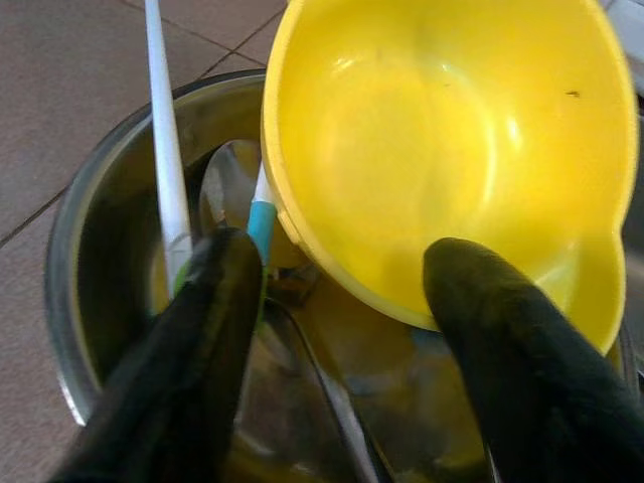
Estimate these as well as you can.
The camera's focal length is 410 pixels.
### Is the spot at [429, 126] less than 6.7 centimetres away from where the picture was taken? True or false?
False.

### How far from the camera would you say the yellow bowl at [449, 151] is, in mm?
157 millimetres.

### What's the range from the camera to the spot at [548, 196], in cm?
14.8 centimetres.

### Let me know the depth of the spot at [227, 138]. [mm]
140 millimetres.

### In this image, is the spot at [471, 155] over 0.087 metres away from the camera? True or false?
True.

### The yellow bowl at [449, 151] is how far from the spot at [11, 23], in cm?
20.2 centimetres.

